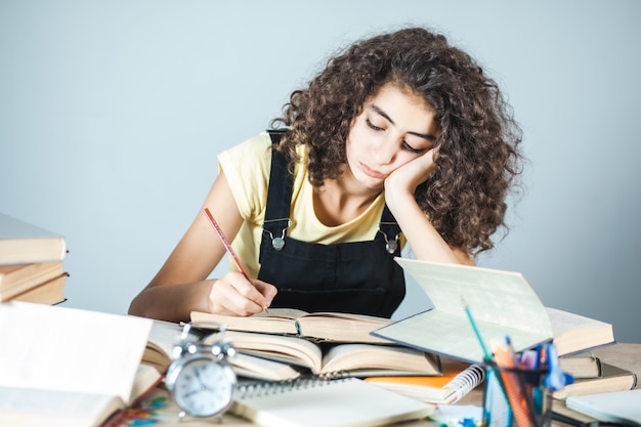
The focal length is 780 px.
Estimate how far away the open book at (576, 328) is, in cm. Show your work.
Endpoints: (553, 331), (613, 331)
Physical span ~ 9.9 cm
Span in the image = 613 - 553 = 60 px
Distance from the camera = focal length * physical span / span in the image = 780 * 9.9 / 60 = 128.7 cm
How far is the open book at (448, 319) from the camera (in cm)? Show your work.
Endpoints: (373, 332), (553, 336)
Physical span ~ 28.6 cm
Span in the image = sqrt((553 - 373)**2 + (336 - 332)**2) = 180 px
Distance from the camera = focal length * physical span / span in the image = 780 * 28.6 / 180 = 123.9 cm
